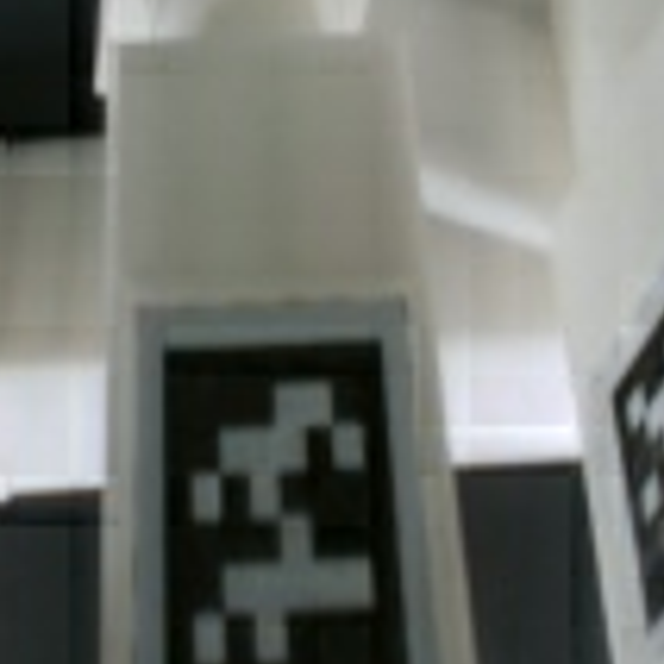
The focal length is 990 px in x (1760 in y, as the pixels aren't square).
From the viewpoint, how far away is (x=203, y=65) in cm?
8.8

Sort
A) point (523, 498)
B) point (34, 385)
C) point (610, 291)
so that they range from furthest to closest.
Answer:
point (523, 498) > point (34, 385) > point (610, 291)

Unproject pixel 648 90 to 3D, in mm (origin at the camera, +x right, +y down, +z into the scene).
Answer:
(40, -17, 132)

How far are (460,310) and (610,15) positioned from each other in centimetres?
3.8

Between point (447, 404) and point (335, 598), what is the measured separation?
100mm

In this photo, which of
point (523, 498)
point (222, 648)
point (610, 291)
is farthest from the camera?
point (523, 498)

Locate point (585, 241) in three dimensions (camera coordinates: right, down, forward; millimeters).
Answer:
(35, -7, 140)

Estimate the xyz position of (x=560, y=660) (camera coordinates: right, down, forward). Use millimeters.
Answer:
(62, 51, 279)

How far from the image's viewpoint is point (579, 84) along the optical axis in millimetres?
148

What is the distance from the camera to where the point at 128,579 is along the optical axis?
7.2 cm

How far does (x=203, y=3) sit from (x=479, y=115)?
63 mm

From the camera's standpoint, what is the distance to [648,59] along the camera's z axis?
5.22 inches

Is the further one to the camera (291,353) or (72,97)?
(72,97)

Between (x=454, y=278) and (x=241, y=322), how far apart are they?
9.5 cm

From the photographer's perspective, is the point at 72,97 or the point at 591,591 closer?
the point at 72,97

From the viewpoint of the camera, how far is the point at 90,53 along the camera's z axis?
17.1 cm

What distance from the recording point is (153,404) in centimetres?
7.7

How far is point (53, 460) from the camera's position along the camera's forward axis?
17.1 cm

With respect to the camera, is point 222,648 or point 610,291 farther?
point 610,291

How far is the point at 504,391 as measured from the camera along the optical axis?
169 mm

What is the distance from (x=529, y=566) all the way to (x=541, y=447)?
84 millimetres

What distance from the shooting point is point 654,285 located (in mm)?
126

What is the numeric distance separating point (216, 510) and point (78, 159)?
113 millimetres
